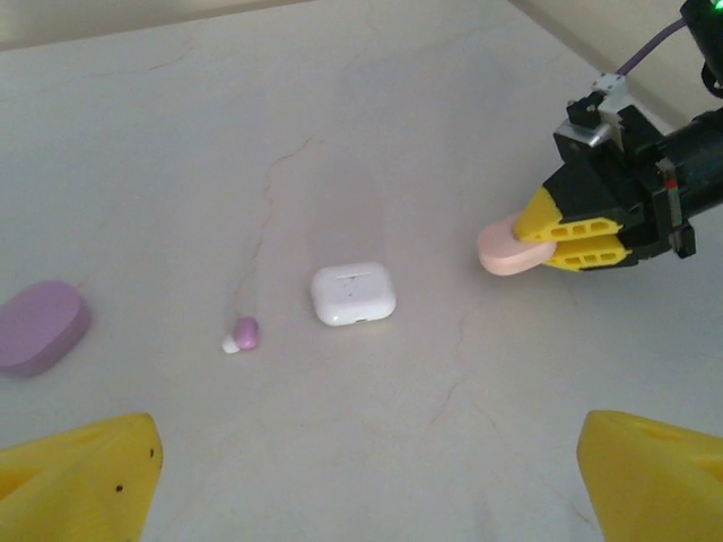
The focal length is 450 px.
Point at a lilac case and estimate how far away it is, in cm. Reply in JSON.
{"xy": [46, 318], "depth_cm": 26.3}
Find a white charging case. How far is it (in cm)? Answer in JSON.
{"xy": [350, 294], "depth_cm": 31.1}
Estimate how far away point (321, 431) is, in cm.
27.7
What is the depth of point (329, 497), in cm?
25.9
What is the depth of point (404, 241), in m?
0.371
